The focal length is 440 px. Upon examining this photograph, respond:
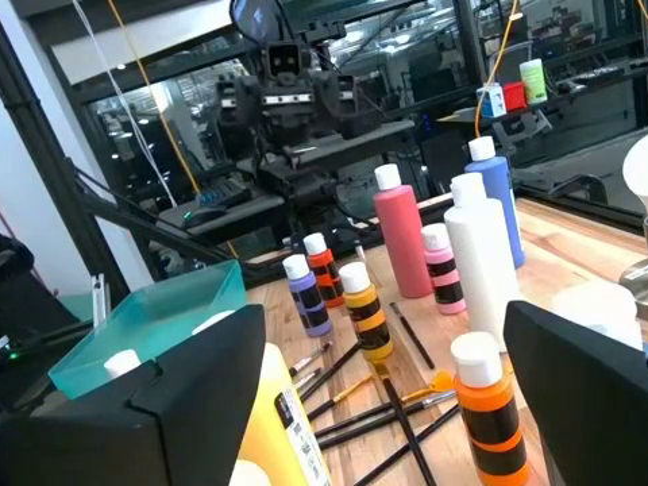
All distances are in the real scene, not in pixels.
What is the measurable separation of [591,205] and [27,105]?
2.671 feet

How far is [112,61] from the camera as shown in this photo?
3333mm

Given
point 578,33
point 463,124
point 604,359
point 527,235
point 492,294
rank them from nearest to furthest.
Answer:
point 604,359, point 492,294, point 527,235, point 463,124, point 578,33

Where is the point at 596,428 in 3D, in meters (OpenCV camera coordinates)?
(0.046, 0.032, 0.071)

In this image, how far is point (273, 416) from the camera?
22.7cm

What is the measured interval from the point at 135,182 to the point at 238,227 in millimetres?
2719

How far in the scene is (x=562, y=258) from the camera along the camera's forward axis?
1.690 feet

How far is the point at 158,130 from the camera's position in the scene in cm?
335.6

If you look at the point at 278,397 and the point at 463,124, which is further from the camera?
the point at 463,124

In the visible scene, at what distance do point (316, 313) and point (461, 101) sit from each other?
3208 millimetres

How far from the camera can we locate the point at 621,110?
3.39 metres

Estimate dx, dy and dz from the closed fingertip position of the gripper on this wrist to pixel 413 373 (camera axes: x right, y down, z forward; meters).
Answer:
(0.067, 0.104, 0.297)

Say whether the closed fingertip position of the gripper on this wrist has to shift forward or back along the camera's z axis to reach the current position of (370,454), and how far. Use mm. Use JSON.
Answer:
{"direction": "forward", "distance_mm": 222}

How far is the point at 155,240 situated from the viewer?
0.75 metres

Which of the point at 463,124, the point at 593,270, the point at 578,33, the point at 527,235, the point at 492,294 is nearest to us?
the point at 492,294

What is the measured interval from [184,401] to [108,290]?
0.76 meters

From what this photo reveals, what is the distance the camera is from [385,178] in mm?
516

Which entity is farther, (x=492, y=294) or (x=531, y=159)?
(x=531, y=159)

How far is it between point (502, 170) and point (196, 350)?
489 mm

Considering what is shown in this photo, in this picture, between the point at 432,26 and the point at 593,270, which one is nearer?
the point at 593,270

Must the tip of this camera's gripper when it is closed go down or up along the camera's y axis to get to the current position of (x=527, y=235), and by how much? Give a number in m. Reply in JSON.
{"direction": "up", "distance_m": 0.030}

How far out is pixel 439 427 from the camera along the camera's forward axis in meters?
0.33

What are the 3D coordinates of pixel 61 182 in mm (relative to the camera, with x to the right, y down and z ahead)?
(-392, -90, 676)

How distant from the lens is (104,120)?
3418mm

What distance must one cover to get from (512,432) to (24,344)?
2.863 feet

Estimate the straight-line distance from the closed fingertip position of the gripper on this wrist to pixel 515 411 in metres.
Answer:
0.19

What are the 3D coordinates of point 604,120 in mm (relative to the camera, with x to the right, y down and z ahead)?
(2299, -1004, 3413)
